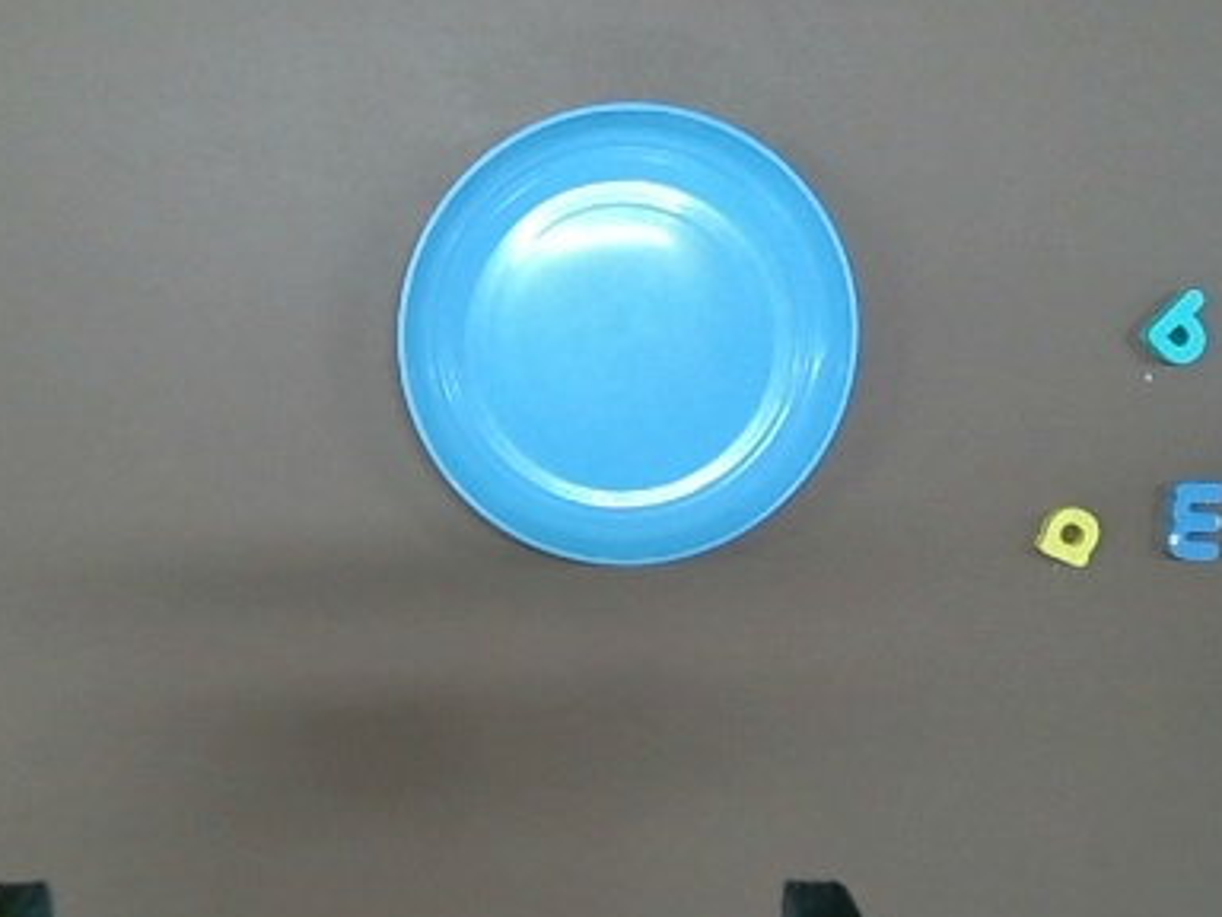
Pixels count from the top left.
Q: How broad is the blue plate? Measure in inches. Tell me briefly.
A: Looks like 7.9 inches.
